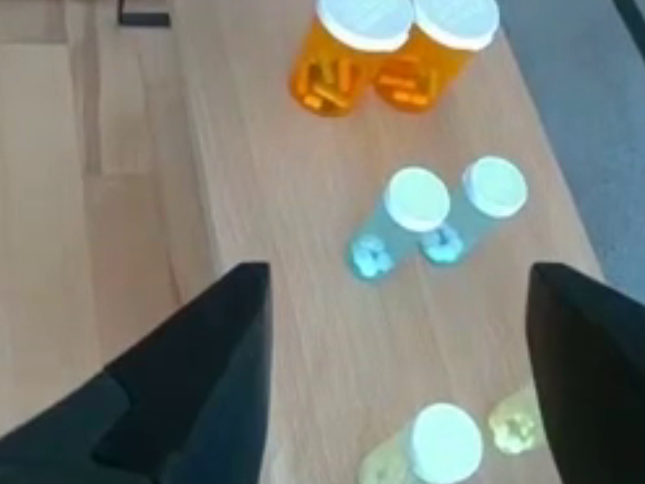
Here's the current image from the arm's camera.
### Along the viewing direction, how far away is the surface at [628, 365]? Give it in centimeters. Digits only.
8

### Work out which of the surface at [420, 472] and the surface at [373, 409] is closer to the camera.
surface at [420, 472]

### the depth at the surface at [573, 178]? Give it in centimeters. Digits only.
180

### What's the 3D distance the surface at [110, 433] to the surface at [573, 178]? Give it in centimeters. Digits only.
183

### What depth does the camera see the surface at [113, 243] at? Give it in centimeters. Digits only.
52

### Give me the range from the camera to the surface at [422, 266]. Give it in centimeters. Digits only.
40

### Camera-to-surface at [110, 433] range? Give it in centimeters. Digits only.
6

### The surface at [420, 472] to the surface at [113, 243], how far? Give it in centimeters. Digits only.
29

